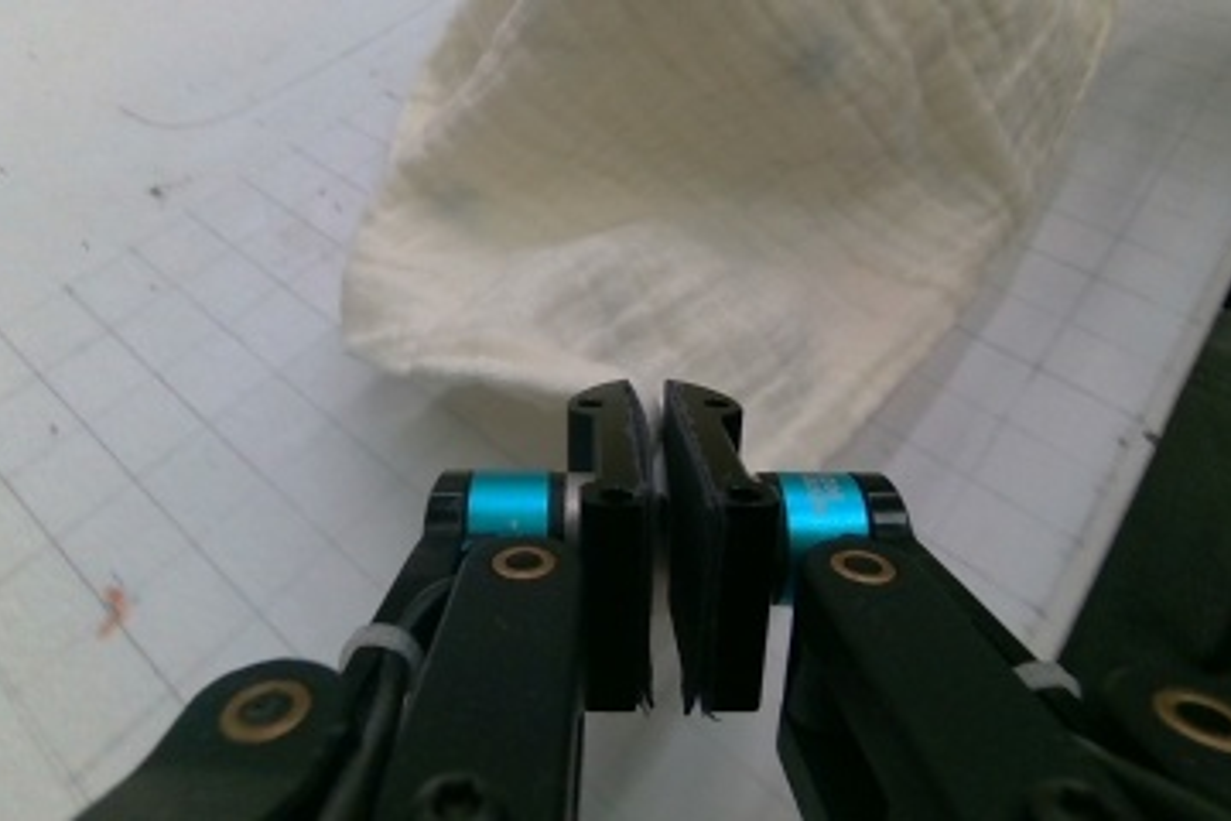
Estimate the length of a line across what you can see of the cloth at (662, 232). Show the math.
Physical span ≈ 16.9 cm
Edge pixels: (360, 232), (1013, 232)
Apparent span = 1013 − 360 = 653 px
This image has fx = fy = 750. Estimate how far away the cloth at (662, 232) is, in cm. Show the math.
Distance = focal length × physical span / apparent span = 750 × 16.9 / 653 = 19.4 cm
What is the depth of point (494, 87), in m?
0.182
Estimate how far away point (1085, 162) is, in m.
0.221
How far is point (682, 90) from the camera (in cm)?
18.0
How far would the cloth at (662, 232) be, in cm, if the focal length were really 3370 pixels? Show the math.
Distance = focal length × physical span / apparent span = 3370 × 16.9 / 653 = 87.2 cm
